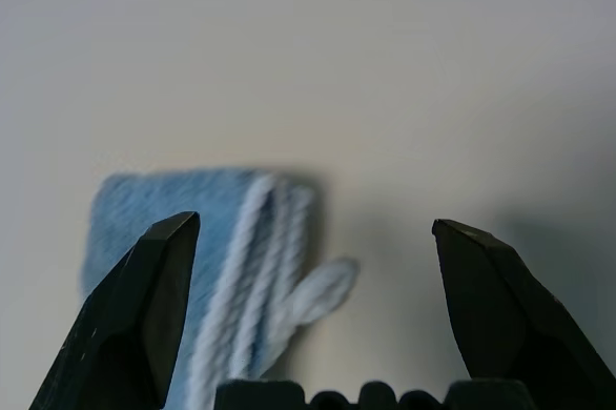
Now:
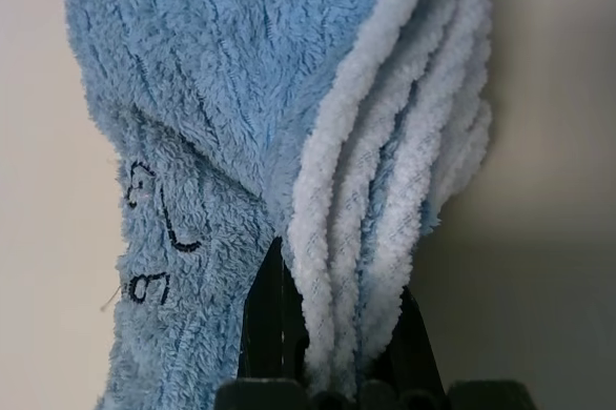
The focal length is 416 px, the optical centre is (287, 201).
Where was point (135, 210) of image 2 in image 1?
hidden
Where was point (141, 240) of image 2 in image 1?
hidden
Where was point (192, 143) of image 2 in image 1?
hidden
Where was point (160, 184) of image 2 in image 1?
hidden
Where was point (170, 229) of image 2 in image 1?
hidden
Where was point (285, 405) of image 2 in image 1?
on the gripper
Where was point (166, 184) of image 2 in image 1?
hidden
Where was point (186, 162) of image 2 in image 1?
hidden
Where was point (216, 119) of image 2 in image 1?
hidden
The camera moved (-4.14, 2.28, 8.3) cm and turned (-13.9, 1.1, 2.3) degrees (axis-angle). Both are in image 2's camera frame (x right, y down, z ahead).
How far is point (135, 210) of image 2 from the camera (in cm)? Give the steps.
Same point in image 1: hidden, so can't triangulate
Estimated depth ≈ 13.4 cm
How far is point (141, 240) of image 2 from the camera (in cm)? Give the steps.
Same point in image 1: hidden, so can't triangulate
Estimated depth ≈ 13.3 cm
